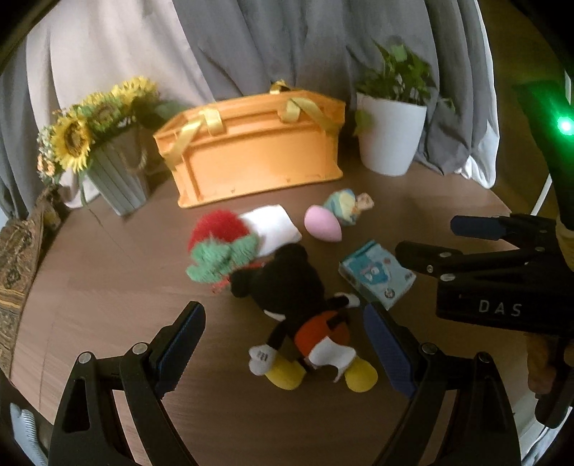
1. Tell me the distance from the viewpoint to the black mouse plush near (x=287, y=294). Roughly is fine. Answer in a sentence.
The scene depth at the black mouse plush near (x=287, y=294) is 18 cm.
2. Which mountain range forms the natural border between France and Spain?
The Pyrenees form the natural border between France and Spain.
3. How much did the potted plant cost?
Can't tell from the photo.
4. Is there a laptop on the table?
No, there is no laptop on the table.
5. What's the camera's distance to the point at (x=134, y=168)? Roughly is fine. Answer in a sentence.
The camera is separated from the point at (x=134, y=168) by 33 cm.
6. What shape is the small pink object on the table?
It is egg-shaped.
